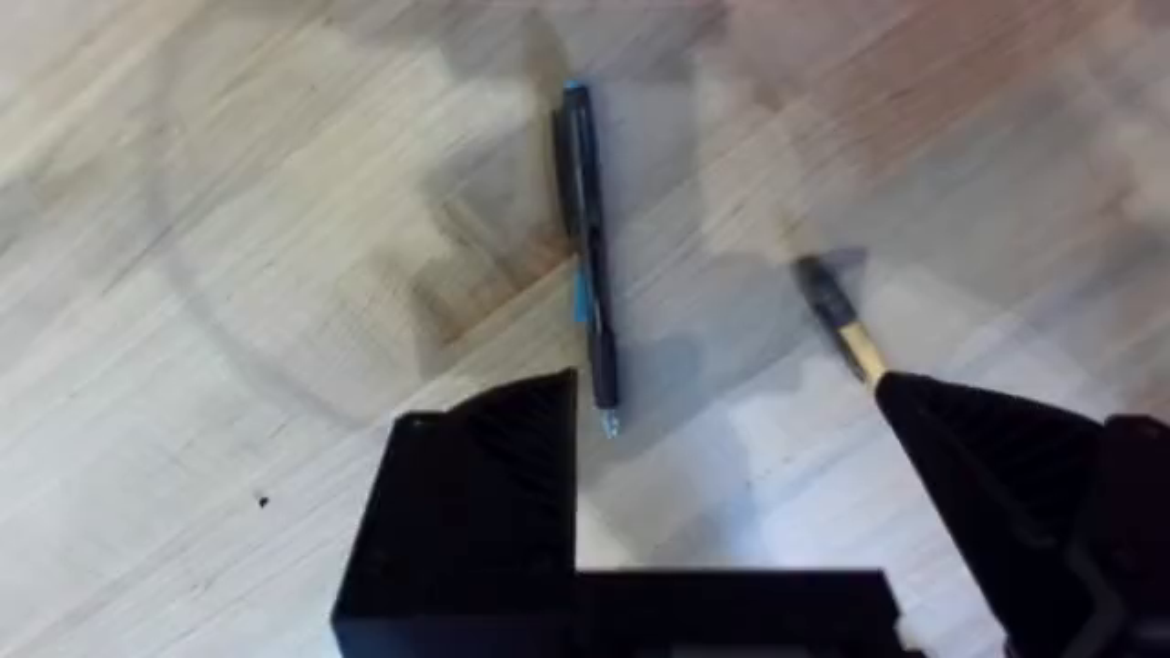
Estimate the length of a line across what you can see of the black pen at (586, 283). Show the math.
Real size ≈ 13.1 cm
Edges: (568, 83), (599, 412)
Size in pixels = √((599 - 568)² + (412 - 83)²) = 330 px
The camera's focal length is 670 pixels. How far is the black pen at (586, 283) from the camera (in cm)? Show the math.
Distance from the camera = focal length × real size / size in pixels = 670 × 13.1 / 330 = 26.6 cm
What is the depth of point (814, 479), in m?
0.32
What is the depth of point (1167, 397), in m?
0.33
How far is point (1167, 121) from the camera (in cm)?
28.2
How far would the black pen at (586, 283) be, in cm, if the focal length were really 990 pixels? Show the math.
Distance from the camera = focal length × real size / size in pixels = 990 × 13.1 / 330 = 39.3 cm
